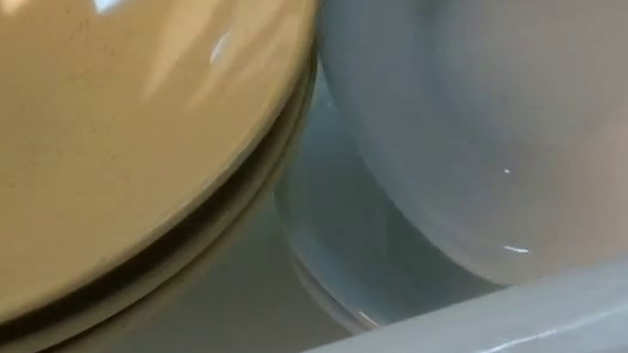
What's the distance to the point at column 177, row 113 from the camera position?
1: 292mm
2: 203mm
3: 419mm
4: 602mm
1: 292mm
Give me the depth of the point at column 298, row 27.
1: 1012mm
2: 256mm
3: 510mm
2: 256mm
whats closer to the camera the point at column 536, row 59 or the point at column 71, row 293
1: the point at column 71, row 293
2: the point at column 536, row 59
1: the point at column 71, row 293
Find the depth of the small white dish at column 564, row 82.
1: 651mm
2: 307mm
2: 307mm
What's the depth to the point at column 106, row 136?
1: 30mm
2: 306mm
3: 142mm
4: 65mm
2: 306mm
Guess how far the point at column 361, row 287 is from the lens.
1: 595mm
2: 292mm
2: 292mm
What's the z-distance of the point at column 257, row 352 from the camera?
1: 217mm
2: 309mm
2: 309mm
